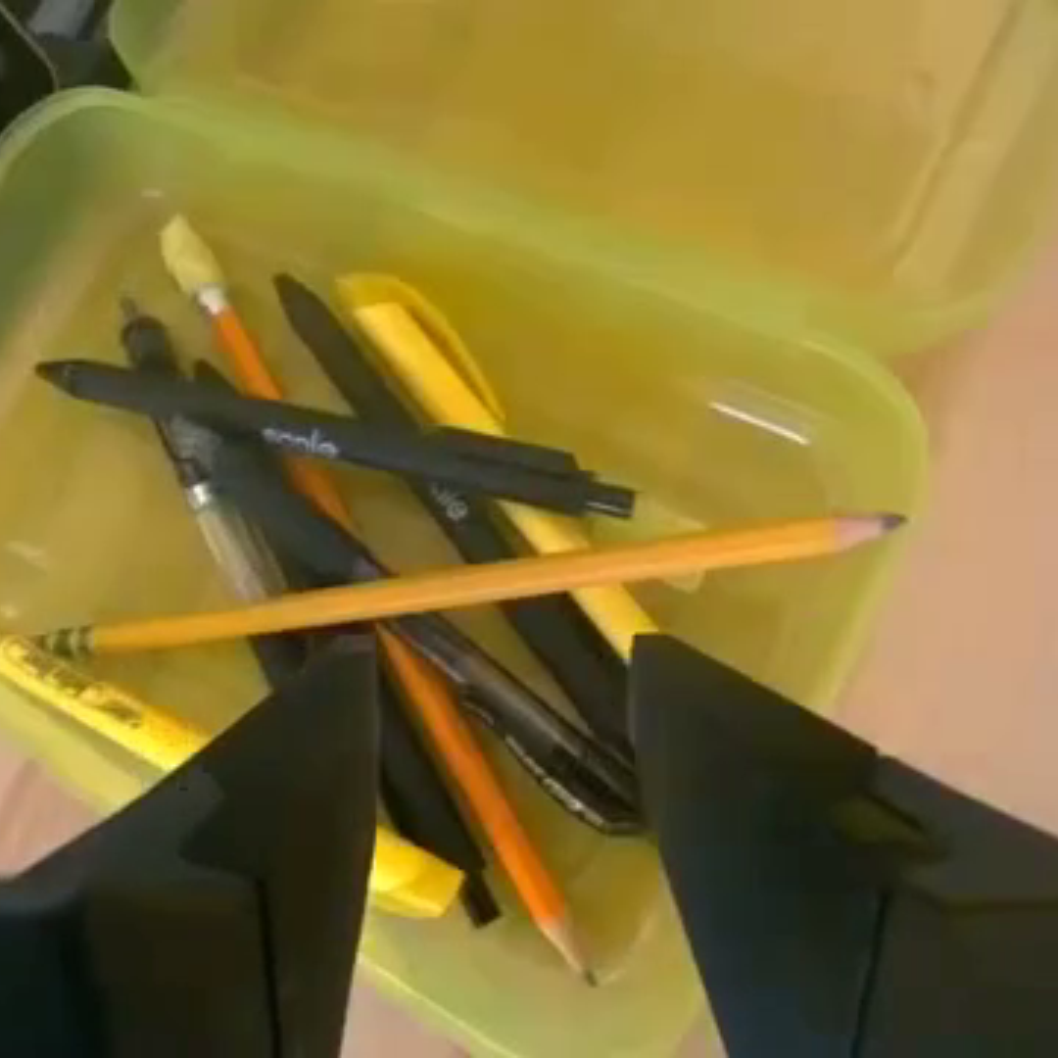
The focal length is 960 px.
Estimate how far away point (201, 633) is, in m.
0.207
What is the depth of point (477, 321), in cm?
22.3
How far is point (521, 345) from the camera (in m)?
0.219
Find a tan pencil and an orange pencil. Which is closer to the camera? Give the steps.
Tan pencil: at (445, 589), depth ~ 18.6 cm
Orange pencil: at (192, 263), depth ~ 23.8 cm
Depths: 18.6 < 23.8
Closer: tan pencil
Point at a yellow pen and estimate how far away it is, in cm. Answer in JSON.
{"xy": [412, 880], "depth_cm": 18.5}
